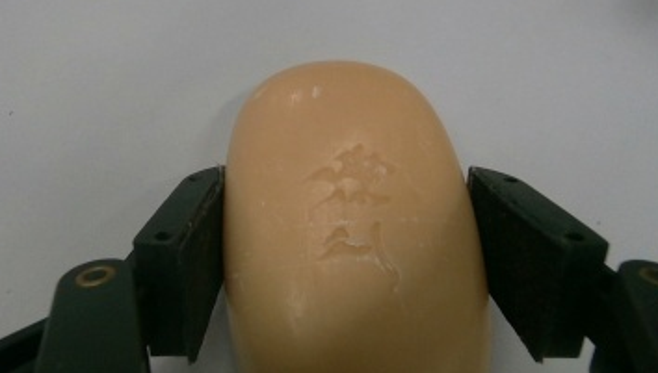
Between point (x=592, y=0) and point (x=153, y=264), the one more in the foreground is point (x=153, y=264).
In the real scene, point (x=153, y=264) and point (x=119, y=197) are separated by 0.051 metres, point to point.
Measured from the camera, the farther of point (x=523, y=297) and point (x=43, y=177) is point (x=43, y=177).
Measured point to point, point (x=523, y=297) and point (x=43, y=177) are 0.120 metres apart.
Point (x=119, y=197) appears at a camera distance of 0.106 metres.
